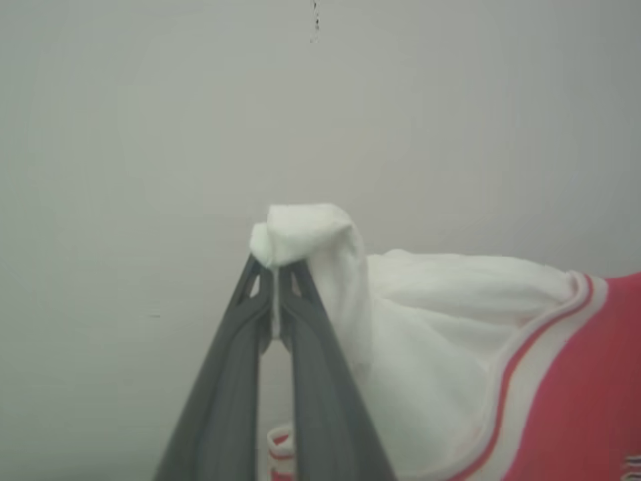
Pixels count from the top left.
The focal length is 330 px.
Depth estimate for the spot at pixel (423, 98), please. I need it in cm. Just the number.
44.1
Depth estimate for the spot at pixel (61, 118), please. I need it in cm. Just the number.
33.8
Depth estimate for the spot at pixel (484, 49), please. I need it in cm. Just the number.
45.0
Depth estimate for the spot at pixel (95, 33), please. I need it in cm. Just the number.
32.9
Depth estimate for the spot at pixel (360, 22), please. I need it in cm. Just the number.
39.9
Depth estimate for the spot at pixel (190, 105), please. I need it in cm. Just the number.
36.9
